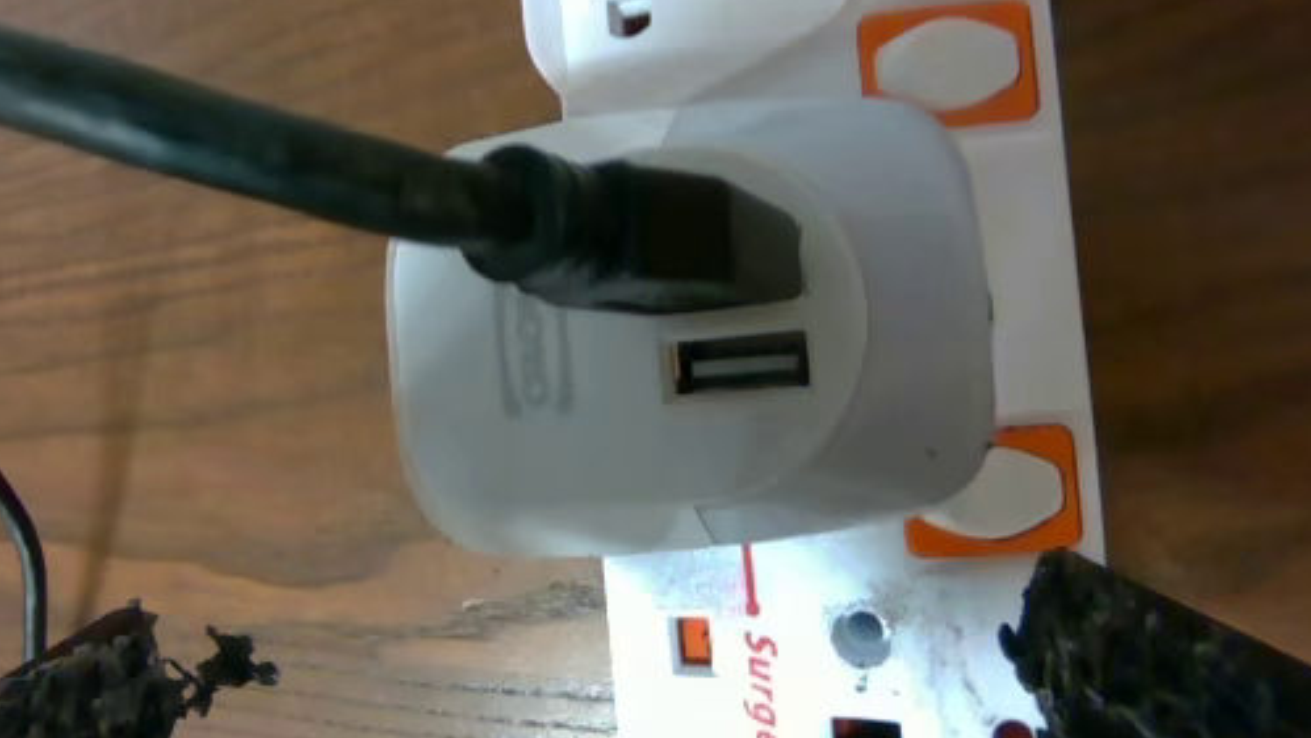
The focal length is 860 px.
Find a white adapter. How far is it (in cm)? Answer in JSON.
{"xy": [610, 432], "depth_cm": 9.0}
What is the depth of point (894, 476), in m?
0.08
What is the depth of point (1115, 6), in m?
0.12
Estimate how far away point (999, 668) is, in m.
0.09
